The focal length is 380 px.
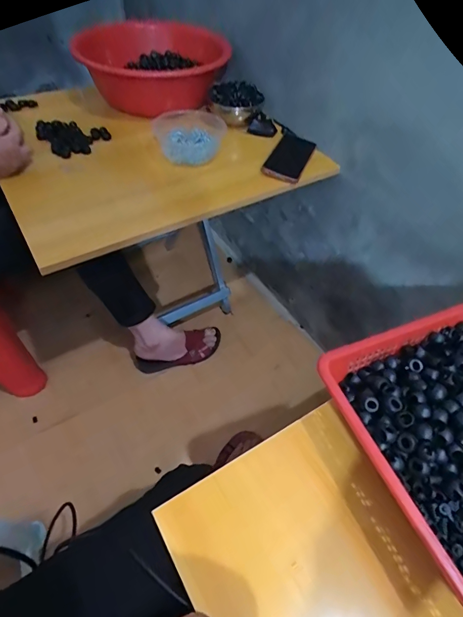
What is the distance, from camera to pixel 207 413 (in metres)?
1.004

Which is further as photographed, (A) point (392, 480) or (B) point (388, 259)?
(B) point (388, 259)

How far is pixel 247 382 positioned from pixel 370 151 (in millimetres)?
650

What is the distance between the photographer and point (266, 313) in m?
1.194

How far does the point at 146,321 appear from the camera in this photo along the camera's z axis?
0.908 m

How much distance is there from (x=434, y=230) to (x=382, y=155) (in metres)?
0.180

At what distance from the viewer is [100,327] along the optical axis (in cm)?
113.7

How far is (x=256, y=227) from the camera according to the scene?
4.063ft

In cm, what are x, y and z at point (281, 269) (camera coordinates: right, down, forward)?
(15.8, -12.3, 118.3)

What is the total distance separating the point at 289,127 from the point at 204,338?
571mm

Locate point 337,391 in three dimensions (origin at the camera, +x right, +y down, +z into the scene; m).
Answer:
(0.103, 0.081, 0.368)

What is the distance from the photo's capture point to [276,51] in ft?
2.776

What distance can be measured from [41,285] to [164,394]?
412mm

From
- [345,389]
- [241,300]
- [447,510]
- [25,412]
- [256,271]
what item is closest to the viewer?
[447,510]

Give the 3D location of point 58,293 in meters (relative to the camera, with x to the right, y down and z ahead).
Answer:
(-0.448, -0.040, 0.978)

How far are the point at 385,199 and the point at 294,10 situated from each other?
444mm

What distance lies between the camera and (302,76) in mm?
821

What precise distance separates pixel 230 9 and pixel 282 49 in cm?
21.5

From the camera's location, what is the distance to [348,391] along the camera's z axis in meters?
0.400

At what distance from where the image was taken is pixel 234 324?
1.162 metres

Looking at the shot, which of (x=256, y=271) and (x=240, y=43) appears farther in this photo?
(x=256, y=271)

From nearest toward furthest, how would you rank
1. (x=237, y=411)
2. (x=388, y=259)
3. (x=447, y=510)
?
(x=447, y=510) → (x=388, y=259) → (x=237, y=411)

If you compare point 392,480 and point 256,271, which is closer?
point 392,480
